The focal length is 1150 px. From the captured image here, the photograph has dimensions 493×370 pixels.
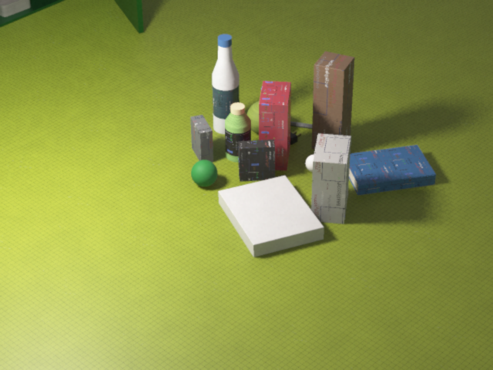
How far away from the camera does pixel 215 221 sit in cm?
233.5

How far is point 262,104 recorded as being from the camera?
2.39 m

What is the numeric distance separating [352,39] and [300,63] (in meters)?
0.19

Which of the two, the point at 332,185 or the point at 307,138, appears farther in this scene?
the point at 307,138

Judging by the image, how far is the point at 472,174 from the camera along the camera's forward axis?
2.46 m

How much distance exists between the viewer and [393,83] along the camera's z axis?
2.78 metres

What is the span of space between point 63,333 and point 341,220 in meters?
0.61

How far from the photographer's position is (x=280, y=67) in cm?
285.1

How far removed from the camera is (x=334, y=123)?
2.49 metres

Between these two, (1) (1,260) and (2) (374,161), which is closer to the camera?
(1) (1,260)

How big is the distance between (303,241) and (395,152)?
14.08 inches

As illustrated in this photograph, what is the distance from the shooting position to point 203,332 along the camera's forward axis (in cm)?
206.5

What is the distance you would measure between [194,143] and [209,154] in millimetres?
51

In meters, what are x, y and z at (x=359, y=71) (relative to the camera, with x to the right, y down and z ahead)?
(0.279, -0.281, 2.833)

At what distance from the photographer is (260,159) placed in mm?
2420

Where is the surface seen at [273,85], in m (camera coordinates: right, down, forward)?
(0.057, -0.214, 2.451)

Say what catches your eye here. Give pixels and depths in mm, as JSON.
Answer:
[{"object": "box", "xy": [256, 159], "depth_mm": 2420}]

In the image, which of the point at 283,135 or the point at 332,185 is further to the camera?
the point at 283,135
